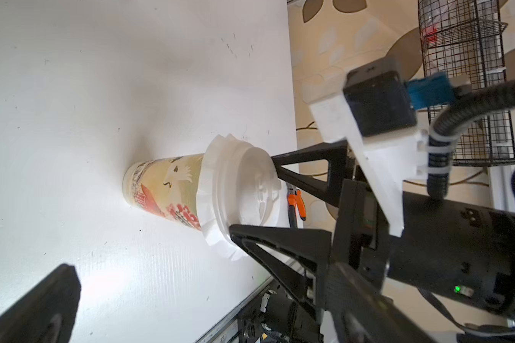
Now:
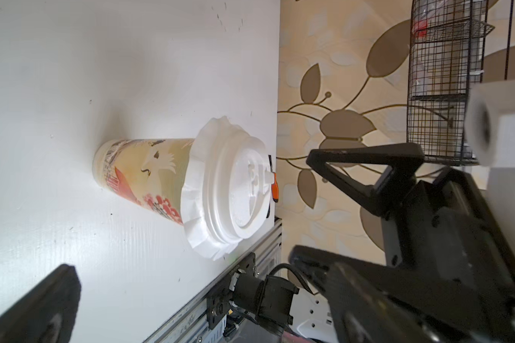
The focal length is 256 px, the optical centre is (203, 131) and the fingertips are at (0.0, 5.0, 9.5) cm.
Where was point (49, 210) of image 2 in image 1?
[87, 226]
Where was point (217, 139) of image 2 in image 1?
[224, 150]
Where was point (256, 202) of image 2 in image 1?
[266, 208]
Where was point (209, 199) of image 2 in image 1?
[219, 201]
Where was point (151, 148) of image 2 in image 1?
[171, 164]
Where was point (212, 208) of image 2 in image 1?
[222, 209]
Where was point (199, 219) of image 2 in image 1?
[213, 220]
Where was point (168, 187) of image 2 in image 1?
[186, 196]
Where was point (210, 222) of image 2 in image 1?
[223, 223]
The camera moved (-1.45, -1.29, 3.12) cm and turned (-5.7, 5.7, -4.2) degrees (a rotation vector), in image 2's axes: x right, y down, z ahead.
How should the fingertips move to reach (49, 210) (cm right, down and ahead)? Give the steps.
Match in image 1: (87, 226)
Lens distortion: small, but non-square pixels can throw off triangulation
Estimated depth ≈ 25.9 cm
Right of the camera ≈ -15.6 cm
Down from the camera ≈ 7.6 cm
From the fingertips = (right, down, depth) − fingertips = (-15.6, 7.6, 25.9) − (0.0, 5.0, 9.5) = (-15.6, 2.6, 16.4) cm
If I closed now, would that point be between the fingertips? no
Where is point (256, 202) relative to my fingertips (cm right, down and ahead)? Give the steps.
Match in image 1: (266, 208)
Lens distortion: small
With the camera's turn undone = (266, 208) rotated by (5.7, -5.7, 4.2) degrees = (234, 183)
Shift in x = 234 − 256 = -22 px
Pixels from centre = 234 − 203 = 31 px
Depth = (focal length × move right − pixels from centre × move ahead) / shift = (256 × (-1.45) − 31 × 3.12) / (-22) = (-371.2 − 96.72) / (-22) = -467.92 / (-22) = 21.3 cm
Right of the camera ≈ 4.4 cm
Down from the camera ≈ 5.6 cm
From the fingertips = (right, down, depth) − fingertips = (4.4, 5.6, 21.3) − (0.0, 5.0, 9.5) = (4.4, 0.6, 11.8) cm
If I closed now, would that point be between the fingertips? no
